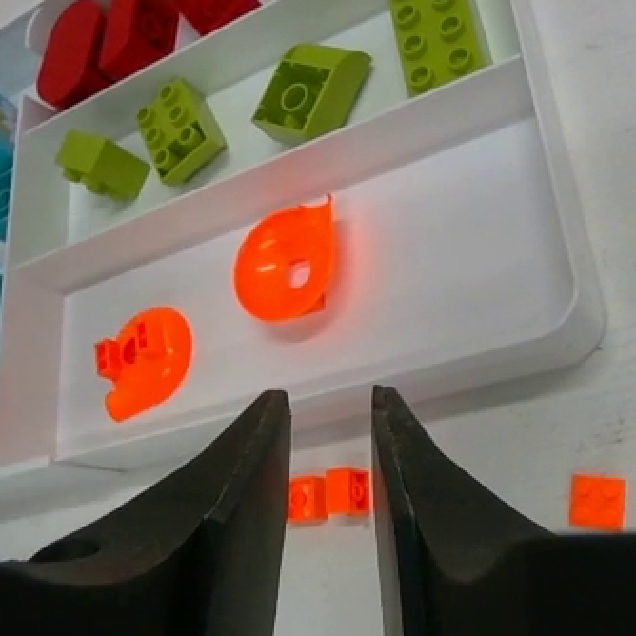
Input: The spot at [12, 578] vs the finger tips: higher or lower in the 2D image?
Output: lower
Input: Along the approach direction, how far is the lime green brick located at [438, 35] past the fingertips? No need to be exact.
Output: 188 mm
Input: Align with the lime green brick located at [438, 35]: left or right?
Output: right
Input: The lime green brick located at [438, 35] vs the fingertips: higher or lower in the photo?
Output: higher
